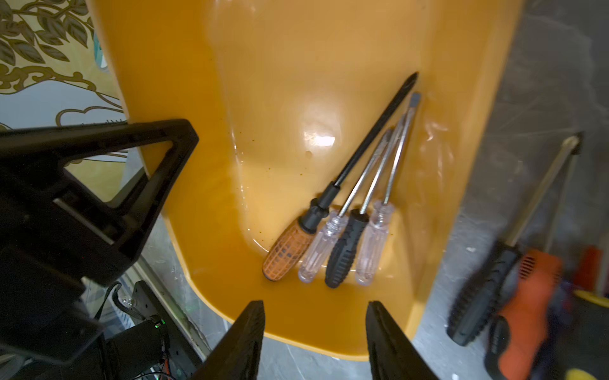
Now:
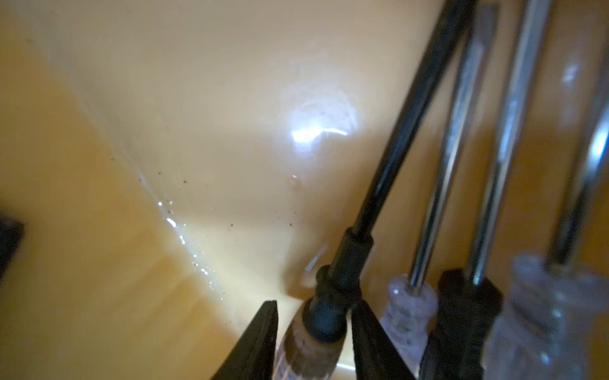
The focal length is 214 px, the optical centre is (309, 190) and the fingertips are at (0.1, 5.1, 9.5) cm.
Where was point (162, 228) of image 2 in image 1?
[232, 160]
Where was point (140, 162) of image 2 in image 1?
[234, 124]
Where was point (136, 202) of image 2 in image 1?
[224, 143]
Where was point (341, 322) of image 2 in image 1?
[313, 226]
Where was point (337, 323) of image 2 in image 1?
[314, 225]
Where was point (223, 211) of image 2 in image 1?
[267, 160]
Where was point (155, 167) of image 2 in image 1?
[239, 128]
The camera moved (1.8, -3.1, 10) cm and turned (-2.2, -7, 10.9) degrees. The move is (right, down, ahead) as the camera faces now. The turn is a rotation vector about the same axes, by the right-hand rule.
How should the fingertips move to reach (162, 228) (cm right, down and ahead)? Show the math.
Same point in image 1: (232, 160)
Lens distortion: small
With the camera's turn undone = (232, 160) rotated by (2.2, 7, -10.9) degrees = (255, 165)
Shift in x = 255 − 162 = 93 px
Pixels from centre = 255 − 309 = -54 px
Depth = (focal length × move right − pixels from centre × move ahead) ÷ shift = (214 × 1.8 − (-54) × 10) ÷ 93 = (385.2 − (-540)) ÷ 93 = 925.2 ÷ 93 = 9.9 cm
Right of the camera ≈ -6.8 cm
Down from the camera ≈ 1.6 cm
Offset = (right, down, depth) − fingertips = (-6.8, 1.6, 9.9) − (0.1, 5.1, 9.5) = (-6.9, -3.5, 0.4) cm
Between the fingers? no
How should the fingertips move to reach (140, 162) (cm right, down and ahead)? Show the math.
Same point in image 1: (234, 124)
Lens distortion: small
With the camera's turn undone = (234, 124) rotated by (2.2, 7, -10.9) degrees = (250, 130)
Shift in x = 250 − 140 = 110 px
Pixels from centre = 250 − 309 = -59 px
Depth = (focal length × move right − pixels from centre × move ahead) ÷ shift = (214 × 1.8 − (-59) × 10) ÷ 110 = (385.2 − (-590)) ÷ 110 = 975.2 ÷ 110 = 8.9 cm
Right of the camera = (x − centre x) × depth ÷ focal length = (140 − 309) × 8.9 ÷ 214 = -7.0 cm
Down from the camera = (y − centre y) × depth ÷ focal length = (162 − 190) × 8.9 ÷ 214 = -1.2 cm
Offset = (right, down, depth) − fingertips = (-7.0, -1.2, 8.9) − (0.1, 5.1, 9.5) = (-7.1, -6.3, -0.6) cm
Between the fingers? no
